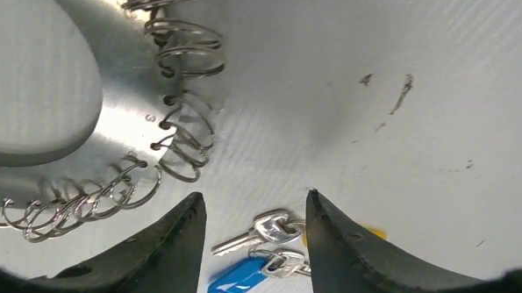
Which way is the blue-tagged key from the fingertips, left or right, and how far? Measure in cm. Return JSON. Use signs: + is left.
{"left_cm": 0.5}
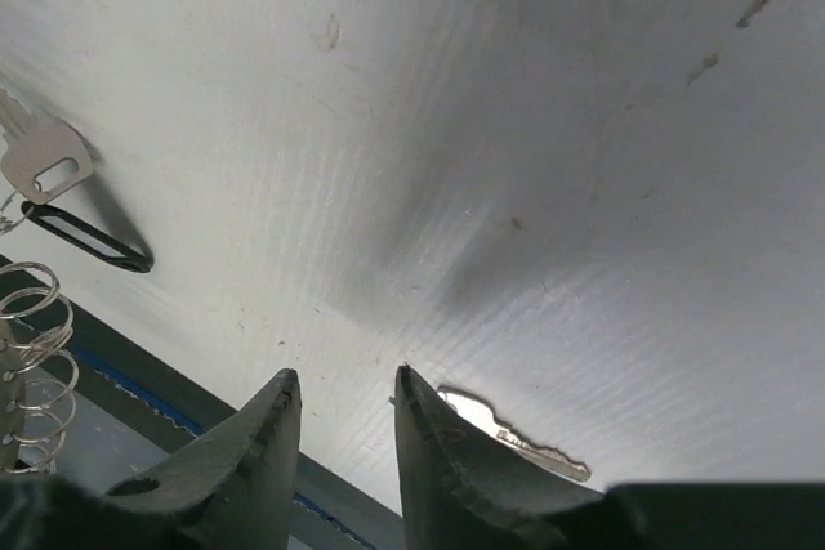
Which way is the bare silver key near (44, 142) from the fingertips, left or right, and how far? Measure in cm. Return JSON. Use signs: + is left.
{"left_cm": 9.7}
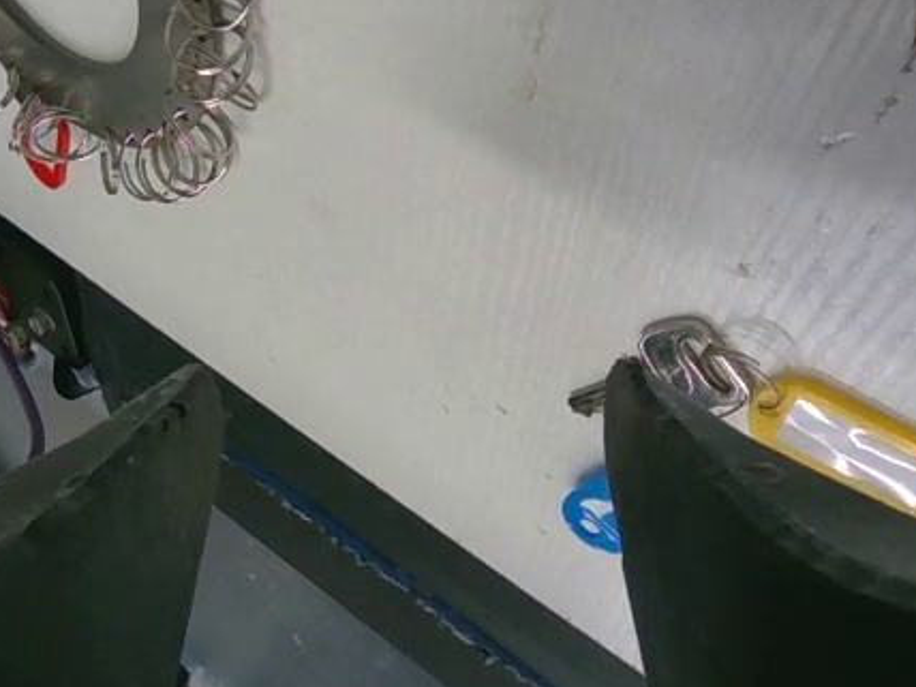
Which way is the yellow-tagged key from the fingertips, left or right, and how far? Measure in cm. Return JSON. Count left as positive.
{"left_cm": -9.7}
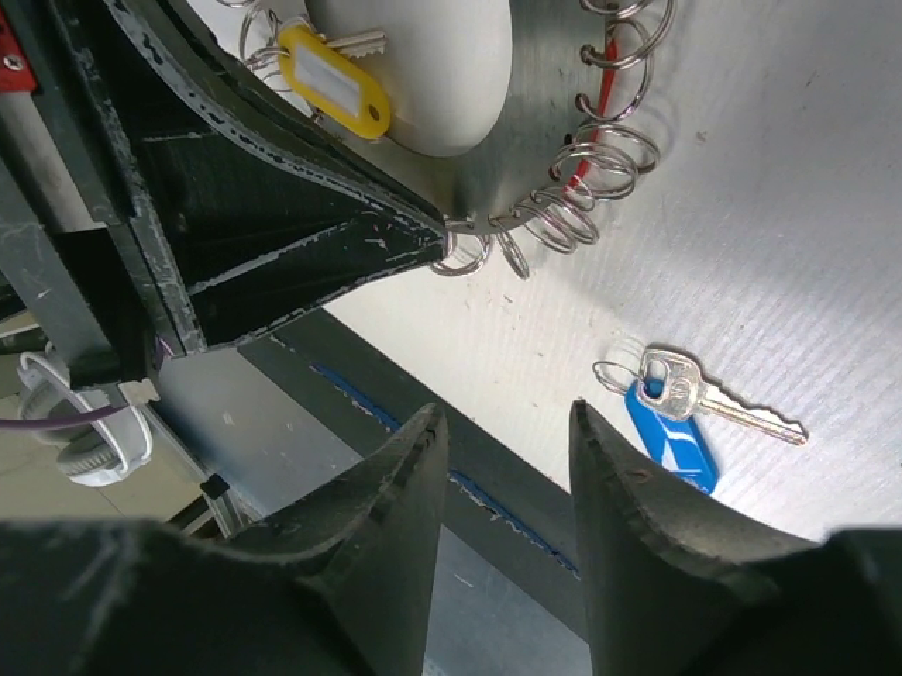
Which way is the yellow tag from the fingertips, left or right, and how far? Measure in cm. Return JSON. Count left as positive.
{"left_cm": 6.3}
